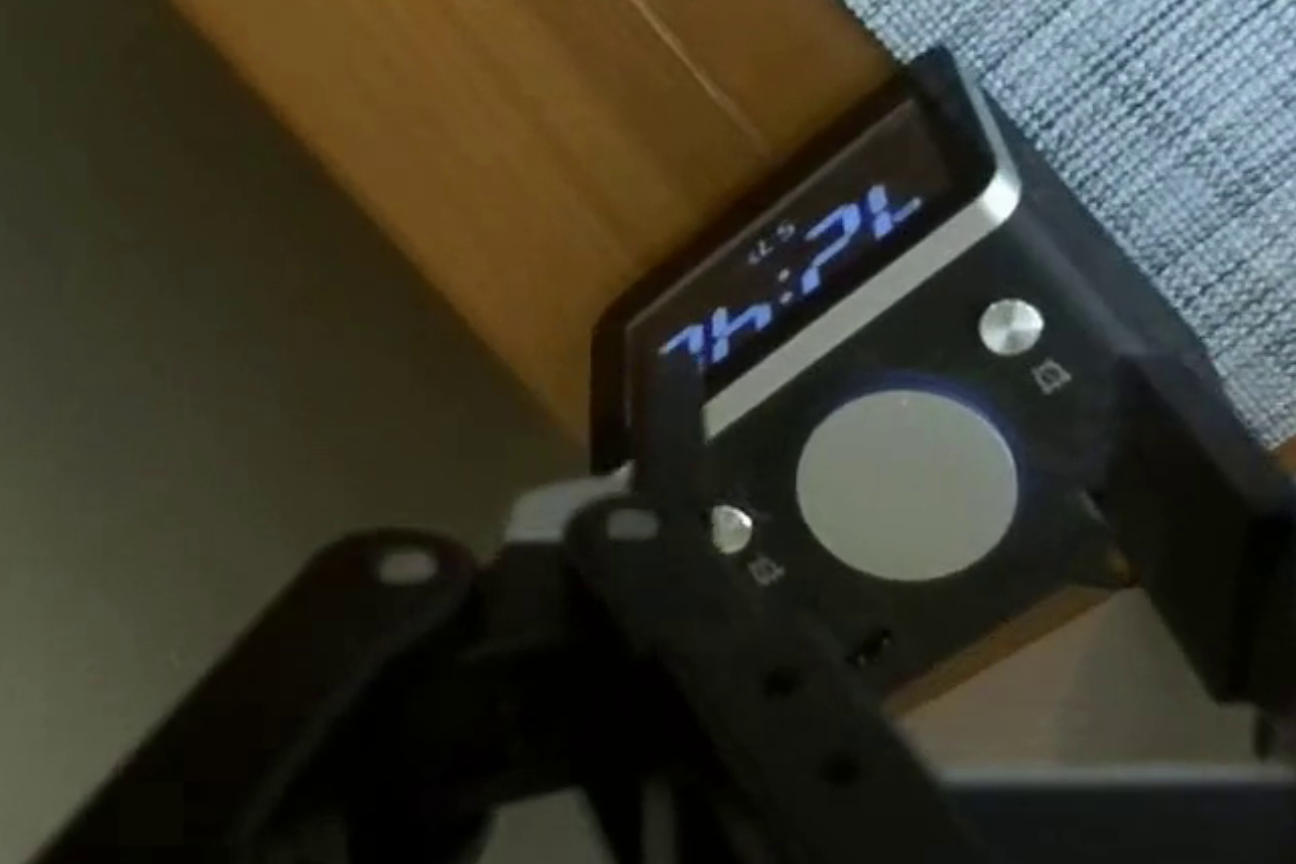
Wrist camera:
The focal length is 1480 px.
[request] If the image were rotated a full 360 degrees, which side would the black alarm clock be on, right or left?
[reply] right
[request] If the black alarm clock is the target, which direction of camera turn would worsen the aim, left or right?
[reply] left
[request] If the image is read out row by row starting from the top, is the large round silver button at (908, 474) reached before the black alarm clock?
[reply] no
